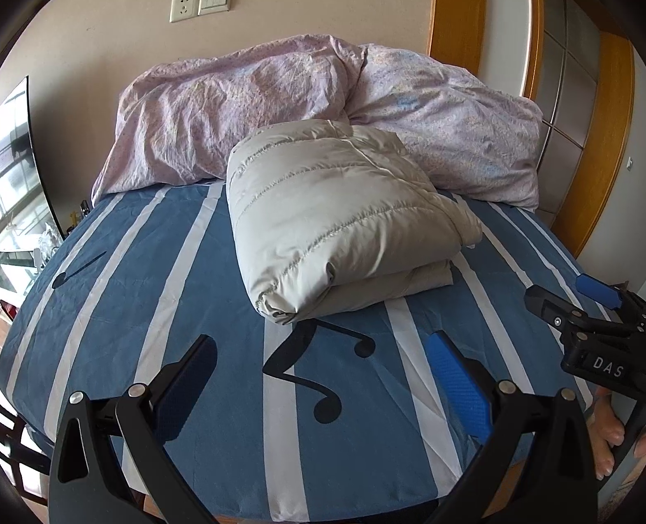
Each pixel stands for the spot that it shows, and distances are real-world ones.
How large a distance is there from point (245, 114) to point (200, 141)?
103 mm

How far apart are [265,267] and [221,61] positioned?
50.2cm

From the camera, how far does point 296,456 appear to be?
0.504ft

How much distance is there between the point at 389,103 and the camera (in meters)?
0.46

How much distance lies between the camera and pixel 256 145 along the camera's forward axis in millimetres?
311

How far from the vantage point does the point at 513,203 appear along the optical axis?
548 mm

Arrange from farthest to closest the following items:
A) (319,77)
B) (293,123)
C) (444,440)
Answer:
(319,77) → (293,123) → (444,440)

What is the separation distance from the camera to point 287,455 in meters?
0.15

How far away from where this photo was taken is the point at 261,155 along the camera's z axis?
0.950 ft

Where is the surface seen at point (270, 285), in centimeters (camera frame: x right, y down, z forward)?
(-4.4, 1.9, 20.7)

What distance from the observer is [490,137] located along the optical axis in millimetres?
444

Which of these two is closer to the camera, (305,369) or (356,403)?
(356,403)

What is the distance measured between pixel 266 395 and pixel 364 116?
1.774 feet

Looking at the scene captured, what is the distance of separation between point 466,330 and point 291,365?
0.655ft

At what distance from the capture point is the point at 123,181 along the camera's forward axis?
417 mm

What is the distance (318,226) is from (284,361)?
12.5 cm

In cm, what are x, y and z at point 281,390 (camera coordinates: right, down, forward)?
(-3.6, 11.1, 19.7)

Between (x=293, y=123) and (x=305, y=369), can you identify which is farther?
(x=293, y=123)

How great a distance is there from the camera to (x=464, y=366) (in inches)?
3.12

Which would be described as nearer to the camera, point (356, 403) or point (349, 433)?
point (349, 433)

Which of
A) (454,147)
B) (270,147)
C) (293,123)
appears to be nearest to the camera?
(270,147)

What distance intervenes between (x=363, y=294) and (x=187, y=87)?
1.824 feet

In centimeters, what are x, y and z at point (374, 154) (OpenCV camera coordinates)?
(6.9, -14.3, 31.2)
